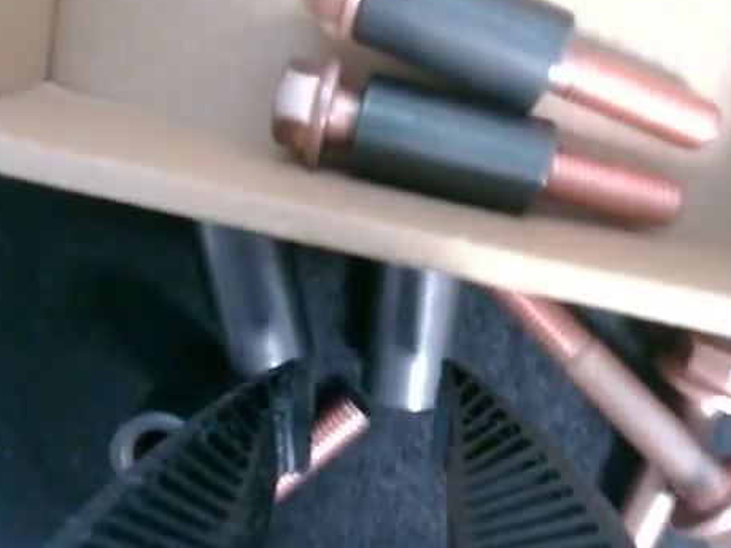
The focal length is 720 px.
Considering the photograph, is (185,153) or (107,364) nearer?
(185,153)

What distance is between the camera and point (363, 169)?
13.5 cm

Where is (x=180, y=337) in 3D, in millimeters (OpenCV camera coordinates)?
(-42, 14, 161)

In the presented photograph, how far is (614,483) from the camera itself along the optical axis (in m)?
0.166

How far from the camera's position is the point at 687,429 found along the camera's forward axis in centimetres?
15.4

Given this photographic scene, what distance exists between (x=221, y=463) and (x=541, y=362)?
8.3 centimetres

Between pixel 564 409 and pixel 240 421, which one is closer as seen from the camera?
pixel 240 421

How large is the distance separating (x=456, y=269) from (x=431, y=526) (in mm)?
86

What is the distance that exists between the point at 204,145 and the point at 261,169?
0.014m

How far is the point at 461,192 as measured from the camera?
13.5 cm

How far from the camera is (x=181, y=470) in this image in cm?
10.1

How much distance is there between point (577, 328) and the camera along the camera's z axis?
0.150m

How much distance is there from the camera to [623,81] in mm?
134

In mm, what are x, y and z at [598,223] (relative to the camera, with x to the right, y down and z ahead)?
(46, -10, 147)

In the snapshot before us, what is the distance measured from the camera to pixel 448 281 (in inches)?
5.57

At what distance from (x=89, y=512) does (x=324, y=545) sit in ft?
0.318
